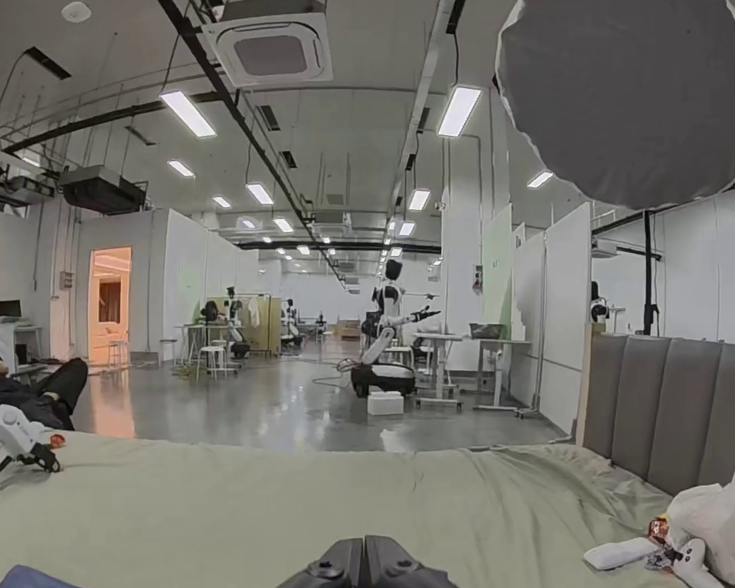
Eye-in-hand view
Q1. between pixel (203, 426) and pixel (163, 235) which is further from camera
A1. Pixel (163, 235) is the farther one.

Q2. Checking: how far is pixel (157, 434) from my camera right now?
A2. Close to 8.8 feet.

Q3. What's the z-distance of pixel (565, 375) from the camera?
A3. The camera is 8.8 feet from pixel (565, 375).

Q4. Nearer to camera: pixel (230, 582), or pixel (311, 263)?
A4. Pixel (230, 582), by the look of it.

